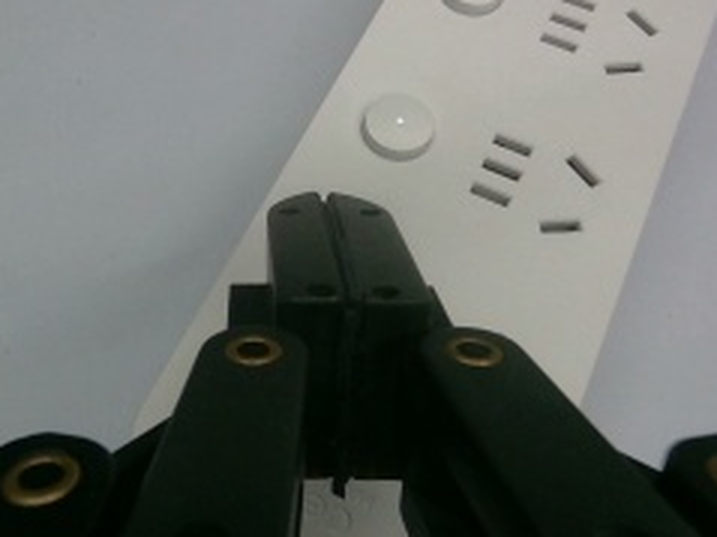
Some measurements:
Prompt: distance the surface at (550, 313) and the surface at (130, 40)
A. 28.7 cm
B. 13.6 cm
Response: B.

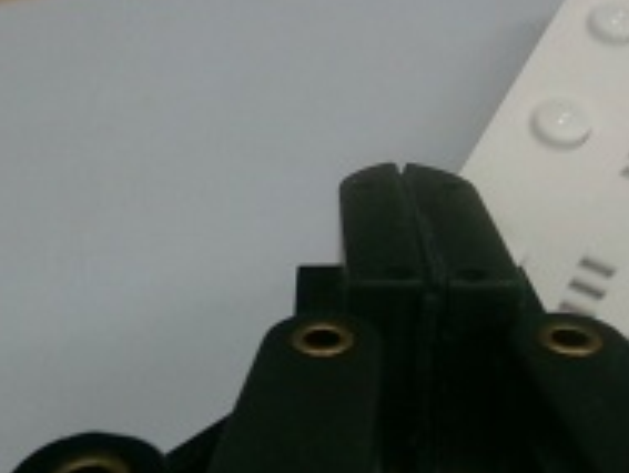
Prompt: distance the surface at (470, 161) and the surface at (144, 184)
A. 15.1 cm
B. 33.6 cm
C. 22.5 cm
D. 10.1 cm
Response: D.

